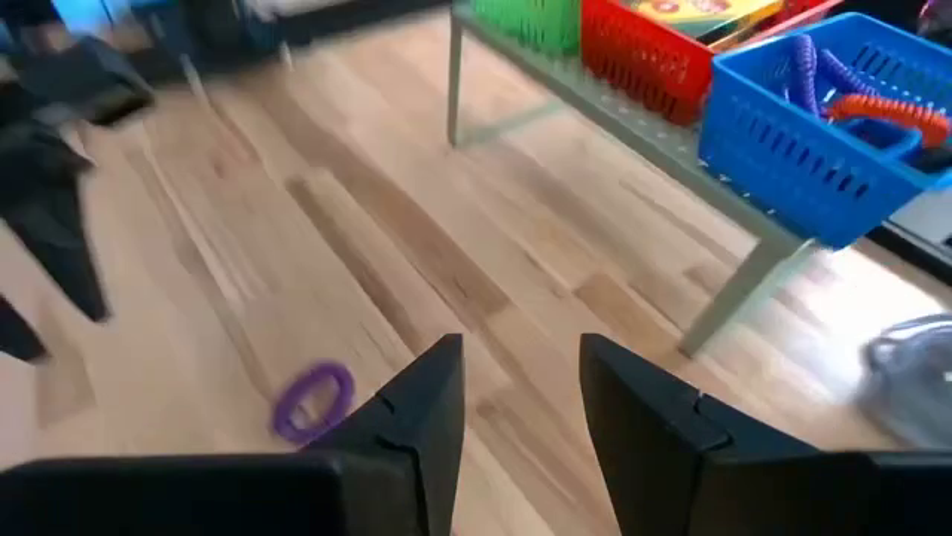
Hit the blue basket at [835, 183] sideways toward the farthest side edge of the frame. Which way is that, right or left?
left
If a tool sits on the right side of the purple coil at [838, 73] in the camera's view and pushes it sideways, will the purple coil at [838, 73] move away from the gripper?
no
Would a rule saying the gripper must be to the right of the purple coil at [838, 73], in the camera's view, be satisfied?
no
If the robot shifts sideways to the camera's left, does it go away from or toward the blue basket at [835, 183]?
away from
